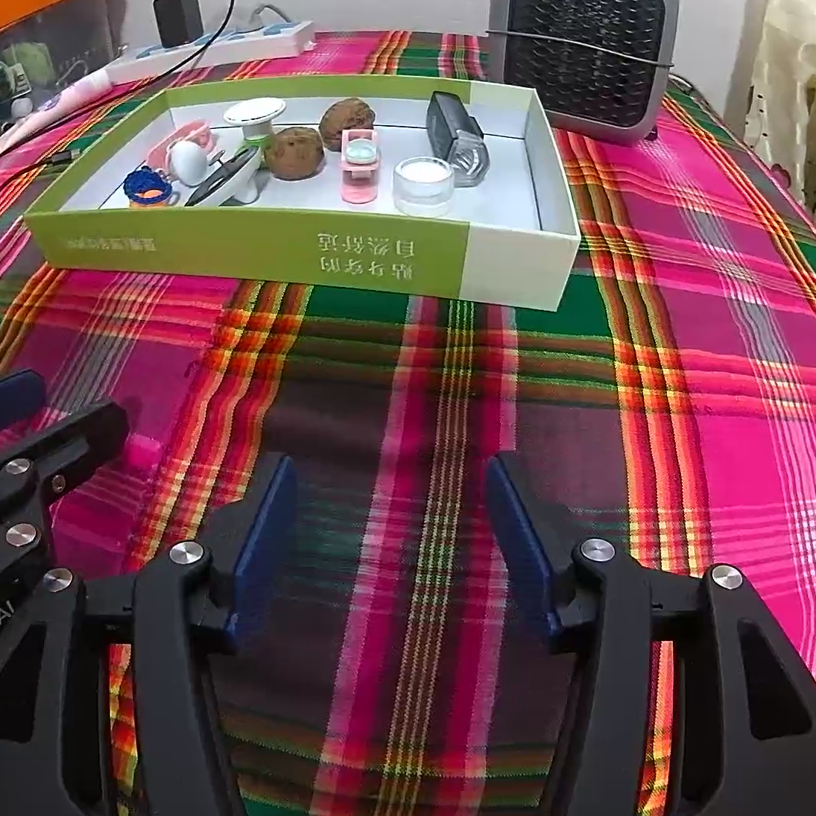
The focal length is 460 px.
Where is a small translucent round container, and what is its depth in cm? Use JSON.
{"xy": [425, 182], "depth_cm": 18.9}
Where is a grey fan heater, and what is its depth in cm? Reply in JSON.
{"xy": [582, 17], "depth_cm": 19.7}
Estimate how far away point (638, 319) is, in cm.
16.0
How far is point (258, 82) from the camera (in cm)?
24.1
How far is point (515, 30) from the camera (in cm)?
21.9
